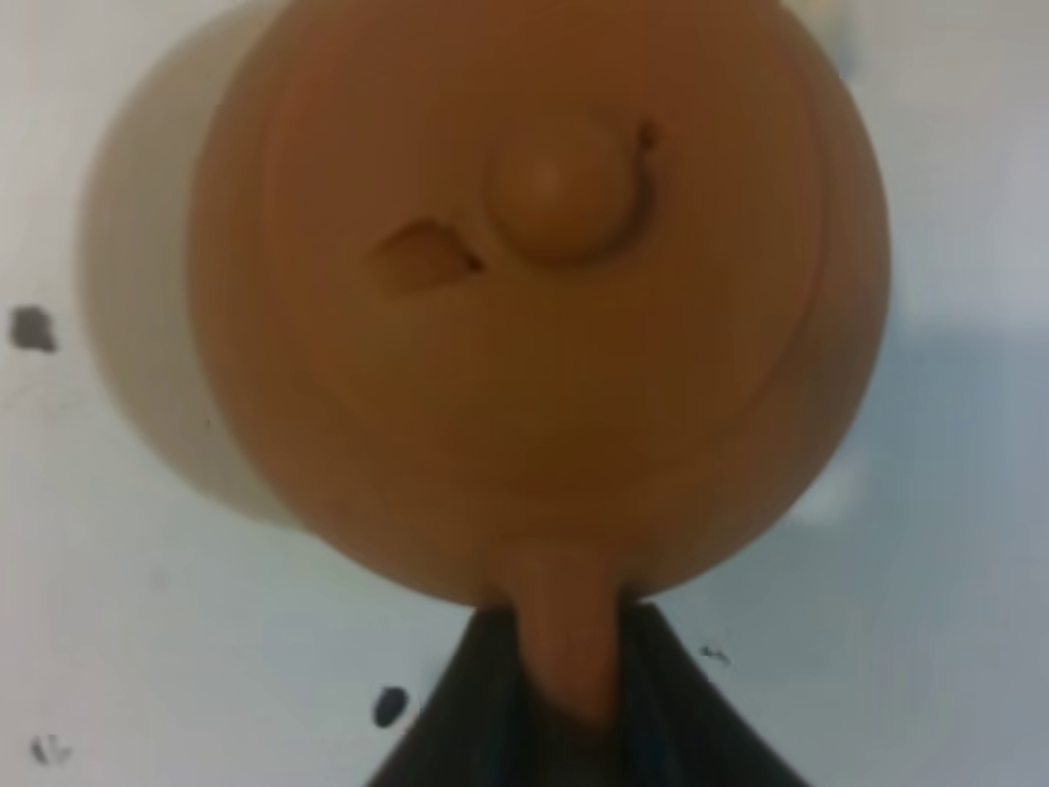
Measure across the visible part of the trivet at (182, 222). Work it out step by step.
Actual size ≈ 8.6 cm
Edge pixels: (178, 45), (190, 482)
Size in pixels = √((190 − 178)² + (482 − 45)²) = 437 px
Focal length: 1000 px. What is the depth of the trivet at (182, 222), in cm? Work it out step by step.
Distance from the camera = focal length × actual size ÷ size in pixels = 1000 × 8.6 ÷ 437 = 19.7 cm
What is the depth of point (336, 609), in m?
0.21
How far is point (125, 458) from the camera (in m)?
0.20
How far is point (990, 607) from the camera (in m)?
0.23
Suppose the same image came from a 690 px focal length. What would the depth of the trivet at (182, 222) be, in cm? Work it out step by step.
Distance from the camera = focal length × actual size ÷ size in pixels = 690 × 8.6 ÷ 437 = 13.6 cm
